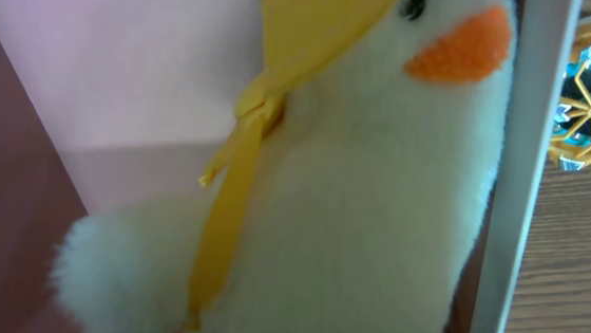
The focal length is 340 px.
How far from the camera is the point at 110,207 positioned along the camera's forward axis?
0.648 ft

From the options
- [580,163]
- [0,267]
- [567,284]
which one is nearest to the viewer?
[580,163]

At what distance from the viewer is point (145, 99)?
16.4cm

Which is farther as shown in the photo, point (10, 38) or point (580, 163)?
point (10, 38)

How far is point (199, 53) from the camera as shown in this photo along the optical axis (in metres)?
0.151

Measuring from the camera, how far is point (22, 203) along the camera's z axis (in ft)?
0.538

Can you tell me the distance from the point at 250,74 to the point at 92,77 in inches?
2.97

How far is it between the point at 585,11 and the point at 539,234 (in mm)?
107

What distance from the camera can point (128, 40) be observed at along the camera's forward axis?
15.2 centimetres

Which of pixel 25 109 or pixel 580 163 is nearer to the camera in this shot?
pixel 580 163

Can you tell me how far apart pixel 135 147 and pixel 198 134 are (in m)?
0.036

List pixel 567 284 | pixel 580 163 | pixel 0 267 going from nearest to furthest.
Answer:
pixel 580 163, pixel 0 267, pixel 567 284

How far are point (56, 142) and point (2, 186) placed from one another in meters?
0.034

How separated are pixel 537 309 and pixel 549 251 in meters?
0.046

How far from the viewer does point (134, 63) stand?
6.17 inches

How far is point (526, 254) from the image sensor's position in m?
0.180

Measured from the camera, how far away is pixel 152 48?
0.500ft

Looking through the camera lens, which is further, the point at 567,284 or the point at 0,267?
the point at 567,284

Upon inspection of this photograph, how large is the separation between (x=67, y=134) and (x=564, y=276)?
0.278 metres

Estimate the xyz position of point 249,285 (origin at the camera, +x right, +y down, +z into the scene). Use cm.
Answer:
(-0.8, 2.1, 6.0)

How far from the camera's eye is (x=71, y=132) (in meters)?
0.177

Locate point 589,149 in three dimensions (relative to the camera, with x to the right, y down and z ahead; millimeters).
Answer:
(108, -6, 120)

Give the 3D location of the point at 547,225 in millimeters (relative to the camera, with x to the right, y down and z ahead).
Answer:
(130, 30, 170)
